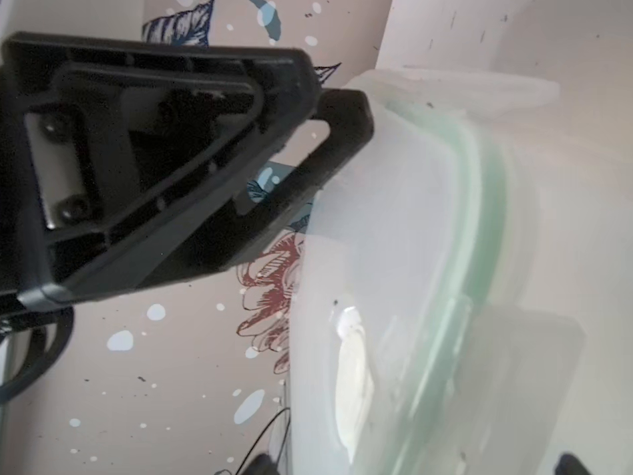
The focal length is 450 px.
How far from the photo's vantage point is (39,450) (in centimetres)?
77.3

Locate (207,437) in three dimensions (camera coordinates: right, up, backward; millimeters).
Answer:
(-165, -301, -794)

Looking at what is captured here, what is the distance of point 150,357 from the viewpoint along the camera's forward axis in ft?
2.402

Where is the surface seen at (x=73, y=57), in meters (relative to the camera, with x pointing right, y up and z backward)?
(-0.065, 0.047, -0.139)

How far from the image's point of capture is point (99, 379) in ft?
2.425

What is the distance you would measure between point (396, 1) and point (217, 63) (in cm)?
40.7

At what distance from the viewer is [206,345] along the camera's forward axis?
0.733 meters

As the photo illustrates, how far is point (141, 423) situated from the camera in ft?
2.534

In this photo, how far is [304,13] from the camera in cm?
57.6

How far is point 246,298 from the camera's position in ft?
2.329

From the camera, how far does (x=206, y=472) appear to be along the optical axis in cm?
81.9

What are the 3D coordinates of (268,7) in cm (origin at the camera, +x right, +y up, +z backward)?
(-5.4, 26.7, -57.3)

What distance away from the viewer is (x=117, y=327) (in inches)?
27.99
